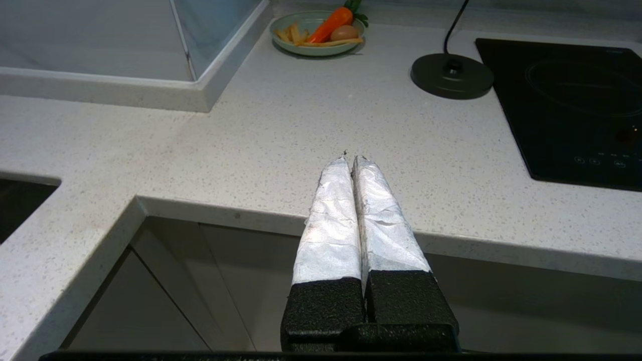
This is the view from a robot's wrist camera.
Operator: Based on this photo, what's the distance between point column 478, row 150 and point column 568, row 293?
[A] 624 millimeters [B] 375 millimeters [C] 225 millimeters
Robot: C
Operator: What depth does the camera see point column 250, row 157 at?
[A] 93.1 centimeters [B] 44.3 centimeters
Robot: B
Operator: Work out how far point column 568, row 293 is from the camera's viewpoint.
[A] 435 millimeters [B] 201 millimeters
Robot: A
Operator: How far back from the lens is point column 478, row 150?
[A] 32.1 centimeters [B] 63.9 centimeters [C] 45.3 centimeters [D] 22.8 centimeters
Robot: C
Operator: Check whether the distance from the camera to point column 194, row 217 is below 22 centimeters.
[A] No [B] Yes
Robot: A
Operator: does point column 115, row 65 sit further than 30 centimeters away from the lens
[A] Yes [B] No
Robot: A
